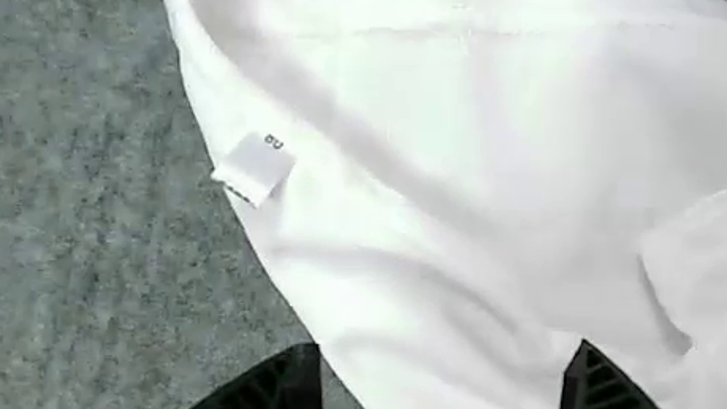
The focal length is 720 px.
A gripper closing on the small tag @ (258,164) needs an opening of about 0.7 in.
